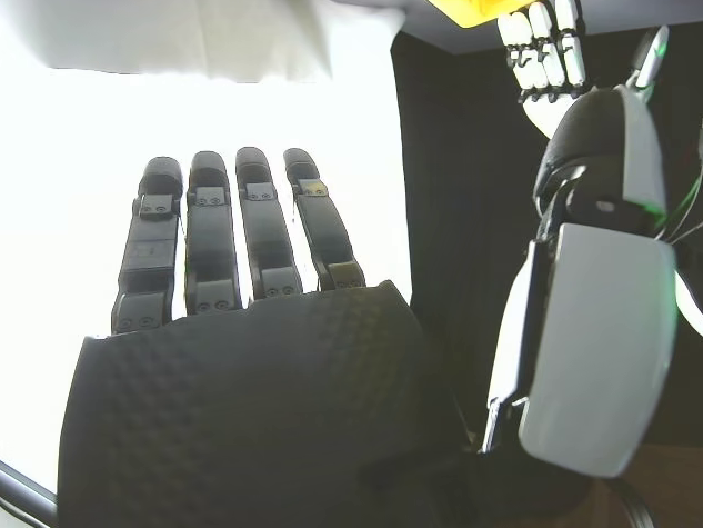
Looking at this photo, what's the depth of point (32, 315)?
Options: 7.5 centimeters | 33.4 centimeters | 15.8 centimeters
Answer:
33.4 centimeters
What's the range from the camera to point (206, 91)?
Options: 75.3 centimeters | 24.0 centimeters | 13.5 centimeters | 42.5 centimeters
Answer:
42.5 centimeters
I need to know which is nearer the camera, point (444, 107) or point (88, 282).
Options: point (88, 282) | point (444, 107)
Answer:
point (88, 282)
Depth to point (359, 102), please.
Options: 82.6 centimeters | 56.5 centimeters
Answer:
56.5 centimeters
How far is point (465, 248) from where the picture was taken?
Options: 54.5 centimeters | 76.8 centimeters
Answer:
76.8 centimeters
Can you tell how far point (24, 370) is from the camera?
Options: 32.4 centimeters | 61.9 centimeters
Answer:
32.4 centimeters
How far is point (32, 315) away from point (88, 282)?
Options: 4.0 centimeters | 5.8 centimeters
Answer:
5.8 centimeters
